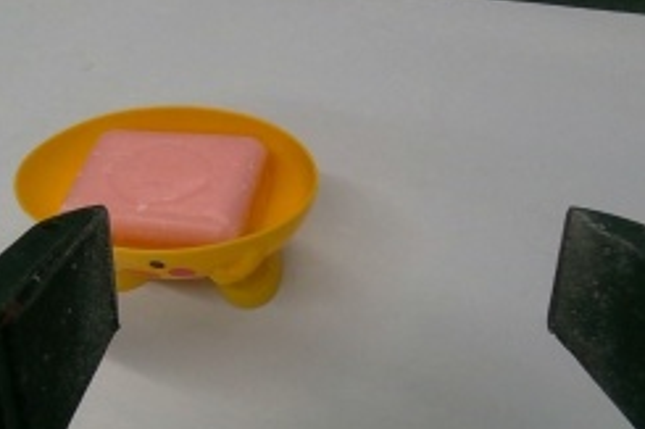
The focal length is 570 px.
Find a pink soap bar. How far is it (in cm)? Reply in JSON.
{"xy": [172, 182], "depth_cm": 22.2}
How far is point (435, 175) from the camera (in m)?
0.279
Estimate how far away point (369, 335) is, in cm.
23.3
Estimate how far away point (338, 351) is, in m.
0.230
